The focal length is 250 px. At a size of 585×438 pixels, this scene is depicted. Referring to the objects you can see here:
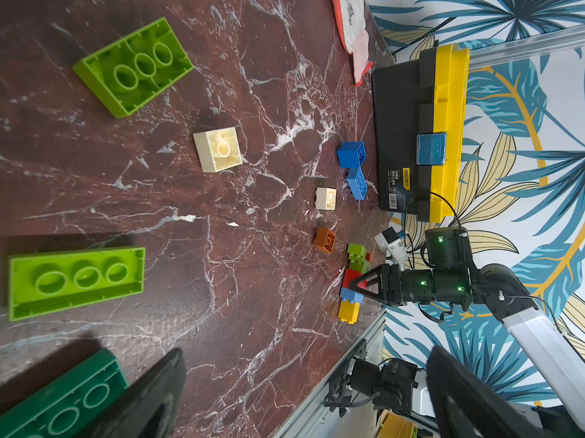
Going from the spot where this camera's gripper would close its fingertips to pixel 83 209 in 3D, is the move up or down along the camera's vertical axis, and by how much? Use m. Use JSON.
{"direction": "up", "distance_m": 0.056}

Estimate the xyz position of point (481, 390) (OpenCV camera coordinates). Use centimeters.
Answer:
(5.5, 4.6, 6.8)

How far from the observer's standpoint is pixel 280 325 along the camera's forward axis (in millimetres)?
354

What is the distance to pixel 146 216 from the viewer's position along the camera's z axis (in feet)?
0.65

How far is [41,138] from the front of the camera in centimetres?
15.0

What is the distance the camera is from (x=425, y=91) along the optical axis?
483mm

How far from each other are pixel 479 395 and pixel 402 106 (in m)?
0.57

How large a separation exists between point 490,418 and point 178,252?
221 millimetres

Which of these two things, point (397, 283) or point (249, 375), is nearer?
point (249, 375)

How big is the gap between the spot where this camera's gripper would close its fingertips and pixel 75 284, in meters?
0.15

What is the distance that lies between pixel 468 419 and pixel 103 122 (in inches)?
9.28

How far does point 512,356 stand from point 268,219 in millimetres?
786

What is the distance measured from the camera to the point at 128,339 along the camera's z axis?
0.20 meters

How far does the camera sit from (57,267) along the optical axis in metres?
0.15

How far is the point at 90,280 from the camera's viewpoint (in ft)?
0.55

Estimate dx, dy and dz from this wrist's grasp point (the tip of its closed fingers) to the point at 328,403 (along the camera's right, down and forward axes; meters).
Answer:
(0.070, 0.302, 0.402)

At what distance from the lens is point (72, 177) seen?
0.16 metres

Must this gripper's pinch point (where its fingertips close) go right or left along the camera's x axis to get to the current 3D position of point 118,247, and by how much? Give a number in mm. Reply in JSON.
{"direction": "left", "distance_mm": 126}

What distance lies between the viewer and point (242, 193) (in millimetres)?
275

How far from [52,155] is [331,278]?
415mm

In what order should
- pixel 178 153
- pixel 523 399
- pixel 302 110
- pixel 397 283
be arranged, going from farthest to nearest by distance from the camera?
pixel 523 399
pixel 397 283
pixel 302 110
pixel 178 153

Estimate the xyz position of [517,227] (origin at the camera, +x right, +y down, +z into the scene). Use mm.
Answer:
(604, 21, 621)

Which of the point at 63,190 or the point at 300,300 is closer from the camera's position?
the point at 63,190

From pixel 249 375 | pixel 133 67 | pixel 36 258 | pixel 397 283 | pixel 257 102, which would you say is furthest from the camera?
pixel 397 283

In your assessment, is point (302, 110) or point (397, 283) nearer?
point (302, 110)

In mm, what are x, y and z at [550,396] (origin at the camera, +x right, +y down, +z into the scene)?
(659, 425, 587)

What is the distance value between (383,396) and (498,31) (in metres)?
0.84
